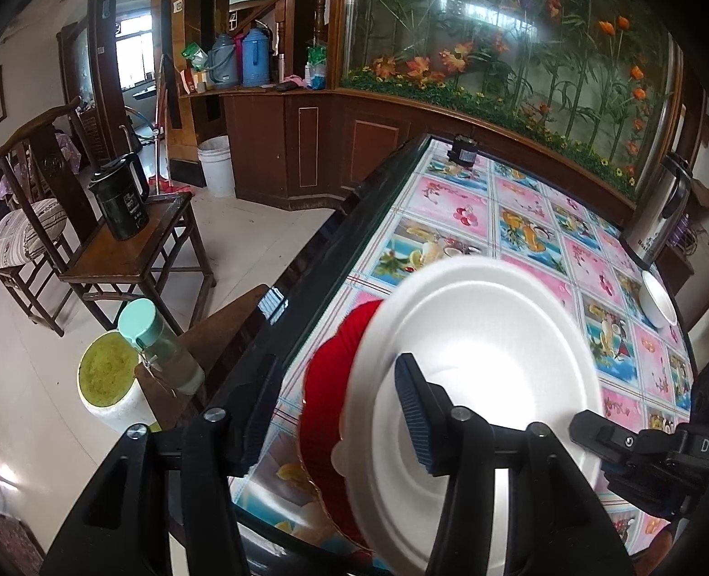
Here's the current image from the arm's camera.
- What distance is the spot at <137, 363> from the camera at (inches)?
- Approximately 20.6in
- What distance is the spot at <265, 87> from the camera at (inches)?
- Approximately 44.5in
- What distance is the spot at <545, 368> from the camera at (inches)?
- Approximately 5.2in
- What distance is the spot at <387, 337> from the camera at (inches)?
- Approximately 4.6in
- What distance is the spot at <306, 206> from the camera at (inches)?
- Approximately 64.1in
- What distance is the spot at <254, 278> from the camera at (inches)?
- Approximately 49.1in
